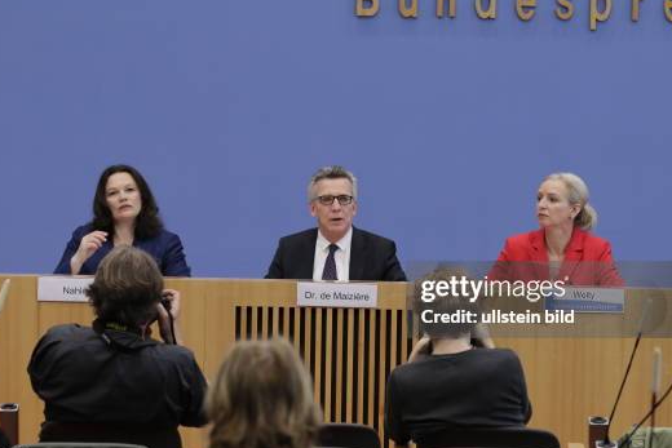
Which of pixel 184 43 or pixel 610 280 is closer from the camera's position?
pixel 610 280

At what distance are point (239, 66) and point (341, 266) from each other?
10.6 feet

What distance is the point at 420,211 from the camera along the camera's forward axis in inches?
540

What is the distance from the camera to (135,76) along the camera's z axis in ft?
44.7

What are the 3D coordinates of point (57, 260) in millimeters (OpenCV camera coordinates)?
(-1581, 205, 13766)

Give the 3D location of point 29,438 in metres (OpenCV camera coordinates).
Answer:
(-1.27, 0.89, 10.02)

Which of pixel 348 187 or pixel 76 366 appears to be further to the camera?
pixel 348 187

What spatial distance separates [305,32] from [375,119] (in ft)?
2.05

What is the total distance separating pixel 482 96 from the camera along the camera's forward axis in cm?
1371

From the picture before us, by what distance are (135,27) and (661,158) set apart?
3.07 m

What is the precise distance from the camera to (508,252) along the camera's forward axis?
10.6 m

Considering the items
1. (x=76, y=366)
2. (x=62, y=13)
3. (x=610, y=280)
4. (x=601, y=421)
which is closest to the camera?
(x=76, y=366)

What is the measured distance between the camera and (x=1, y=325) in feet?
32.4

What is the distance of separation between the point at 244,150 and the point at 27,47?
1351mm

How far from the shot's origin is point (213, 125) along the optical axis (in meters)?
13.7

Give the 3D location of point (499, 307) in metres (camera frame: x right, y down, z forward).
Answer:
(0.66, 0.34, 9.73)

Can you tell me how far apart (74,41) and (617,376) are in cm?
500

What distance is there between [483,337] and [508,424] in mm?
1022

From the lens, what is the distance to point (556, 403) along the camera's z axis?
31.9 feet

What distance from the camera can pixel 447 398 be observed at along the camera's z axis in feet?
24.3

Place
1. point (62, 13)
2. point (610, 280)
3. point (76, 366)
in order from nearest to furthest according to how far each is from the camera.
point (76, 366) → point (610, 280) → point (62, 13)

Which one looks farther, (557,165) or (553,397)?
(557,165)

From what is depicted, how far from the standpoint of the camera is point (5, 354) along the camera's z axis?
9.88 metres
